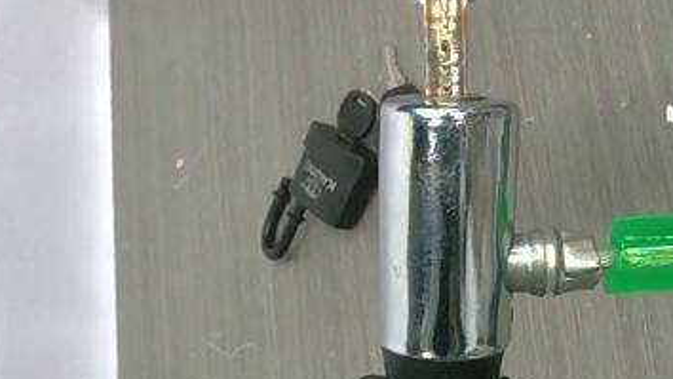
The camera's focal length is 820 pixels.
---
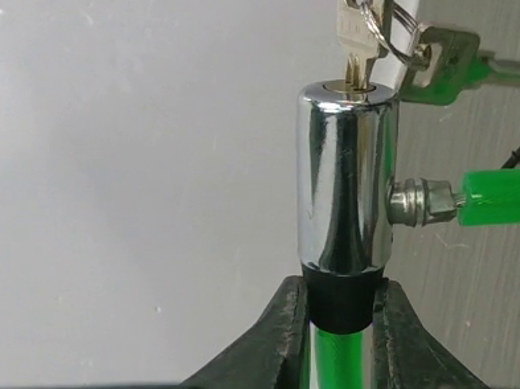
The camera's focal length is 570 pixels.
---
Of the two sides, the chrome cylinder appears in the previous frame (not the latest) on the right.
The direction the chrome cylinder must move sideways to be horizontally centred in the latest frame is left.
